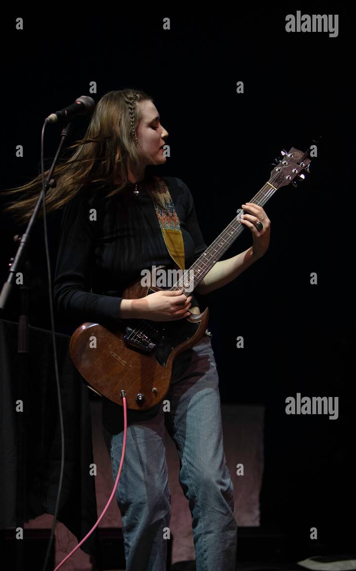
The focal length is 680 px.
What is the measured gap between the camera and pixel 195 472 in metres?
2.19

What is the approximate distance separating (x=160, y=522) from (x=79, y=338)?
65cm

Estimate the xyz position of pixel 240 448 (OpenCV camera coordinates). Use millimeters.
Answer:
(380, 997, 4179)

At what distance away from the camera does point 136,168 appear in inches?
99.0

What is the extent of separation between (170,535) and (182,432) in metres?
1.67

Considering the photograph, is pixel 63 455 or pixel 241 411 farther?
pixel 241 411

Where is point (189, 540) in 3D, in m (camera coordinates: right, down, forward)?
(0.07, 1.51, 4.03)

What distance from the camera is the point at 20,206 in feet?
8.15

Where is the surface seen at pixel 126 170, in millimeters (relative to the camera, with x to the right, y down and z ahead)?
(-188, -420, 2514)

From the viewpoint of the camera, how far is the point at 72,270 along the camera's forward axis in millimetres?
2348

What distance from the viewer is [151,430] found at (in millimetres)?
2258

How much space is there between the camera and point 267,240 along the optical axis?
2367 millimetres

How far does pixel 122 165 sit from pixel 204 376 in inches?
32.0

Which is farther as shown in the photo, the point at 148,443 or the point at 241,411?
the point at 241,411

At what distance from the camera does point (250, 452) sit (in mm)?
4195

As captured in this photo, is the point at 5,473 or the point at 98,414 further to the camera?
the point at 98,414

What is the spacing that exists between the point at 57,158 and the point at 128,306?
0.52m

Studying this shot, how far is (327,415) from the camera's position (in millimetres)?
4204

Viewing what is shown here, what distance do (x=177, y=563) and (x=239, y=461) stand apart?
77 cm

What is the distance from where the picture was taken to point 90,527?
2475 mm

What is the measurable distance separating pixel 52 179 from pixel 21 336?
0.63 m
